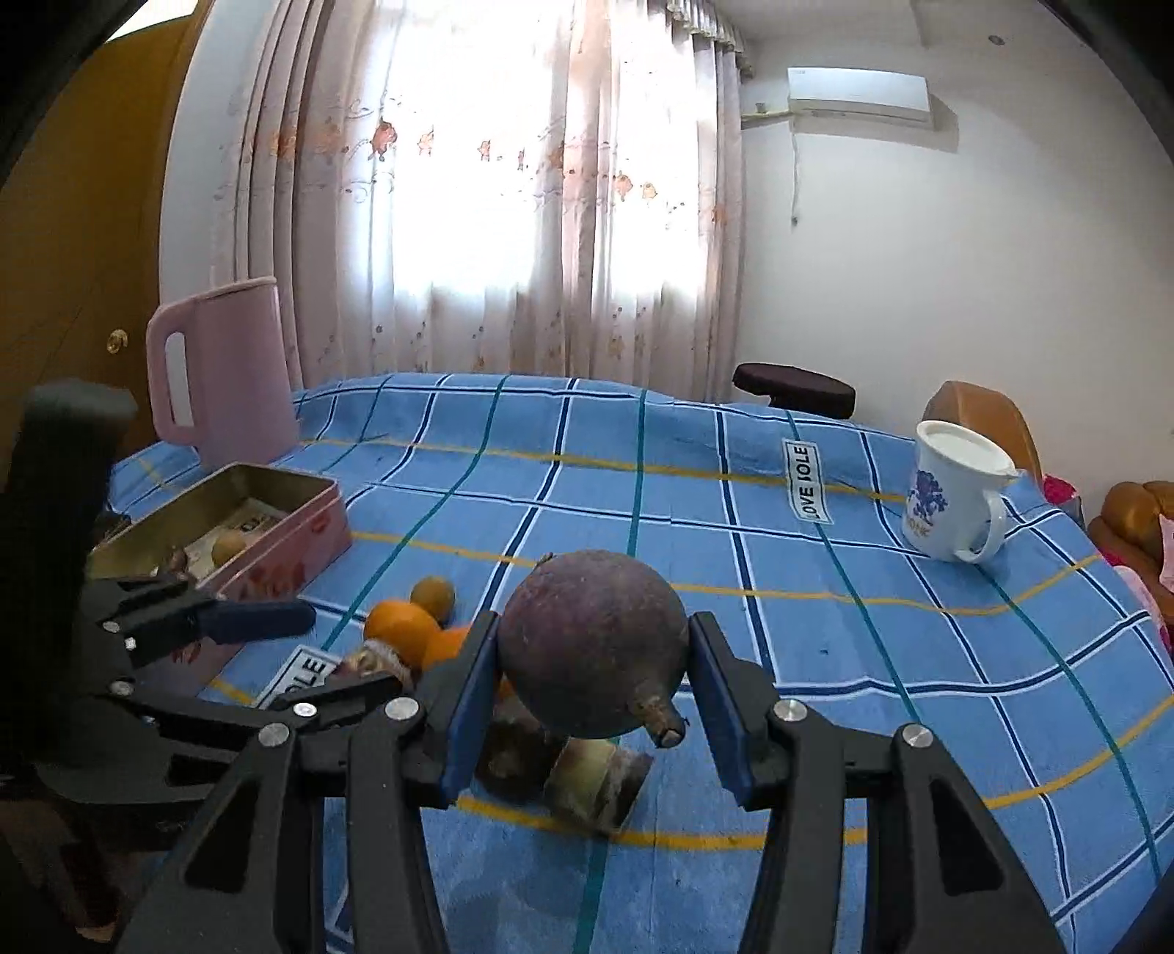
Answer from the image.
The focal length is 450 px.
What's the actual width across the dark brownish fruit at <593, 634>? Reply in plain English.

Edge to edge, the dark brownish fruit at <593, 634> spans 4.4 centimetres.

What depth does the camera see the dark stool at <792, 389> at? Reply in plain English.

The dark stool at <792, 389> appears at a camera distance of 179.3 centimetres.

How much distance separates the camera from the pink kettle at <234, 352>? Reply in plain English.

Relative to the camera, the pink kettle at <234, 352> sits at a depth of 35.1 centimetres.

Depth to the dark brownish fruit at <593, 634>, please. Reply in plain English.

The depth of the dark brownish fruit at <593, 634> is 9.2 centimetres.

